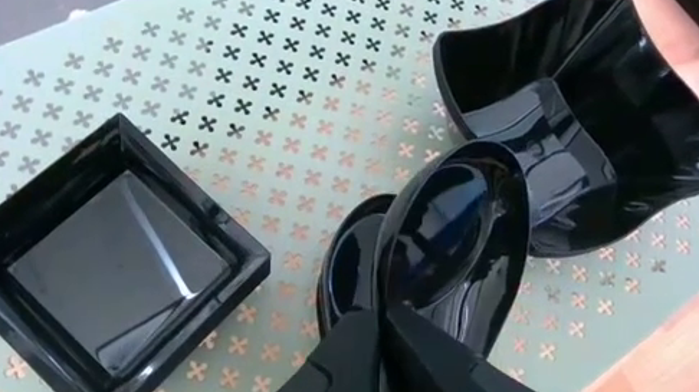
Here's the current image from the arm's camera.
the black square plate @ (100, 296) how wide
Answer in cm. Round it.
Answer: 6 centimeters
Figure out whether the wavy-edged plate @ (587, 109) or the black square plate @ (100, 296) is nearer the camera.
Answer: the black square plate
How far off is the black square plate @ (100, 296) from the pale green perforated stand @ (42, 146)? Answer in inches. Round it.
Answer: 3 inches
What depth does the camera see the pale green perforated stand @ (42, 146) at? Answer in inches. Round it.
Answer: 7 inches
